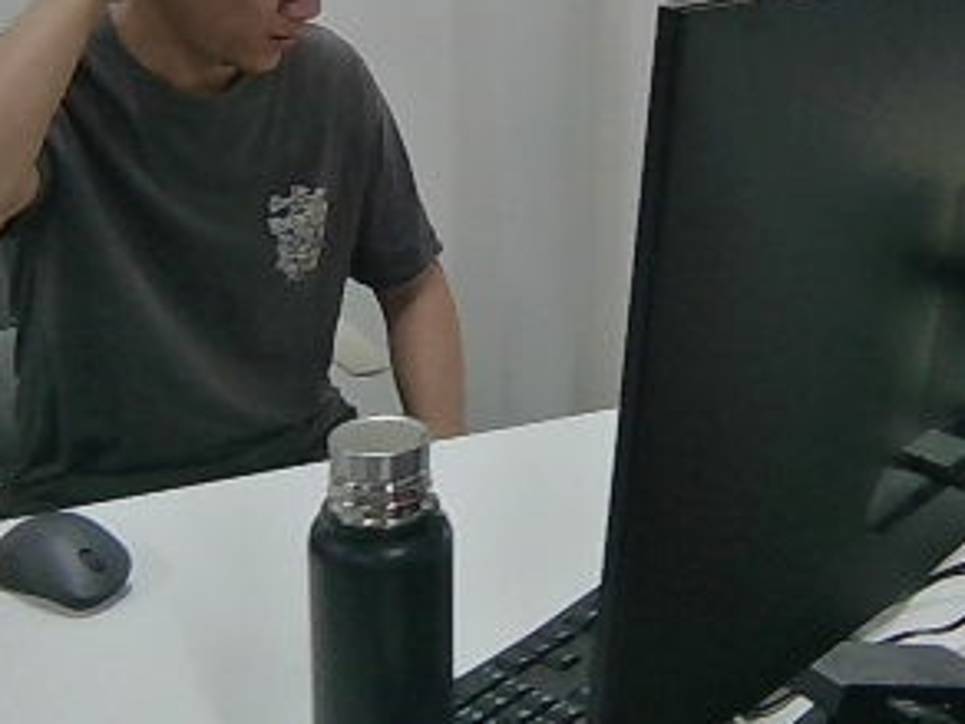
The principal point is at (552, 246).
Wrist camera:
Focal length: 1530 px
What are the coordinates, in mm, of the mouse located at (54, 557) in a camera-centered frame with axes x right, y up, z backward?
(-331, -207, -1017)

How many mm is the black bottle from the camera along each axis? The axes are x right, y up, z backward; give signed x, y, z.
(-77, -136, -707)

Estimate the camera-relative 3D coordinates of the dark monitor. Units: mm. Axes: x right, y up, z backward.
(128, 42, -619)

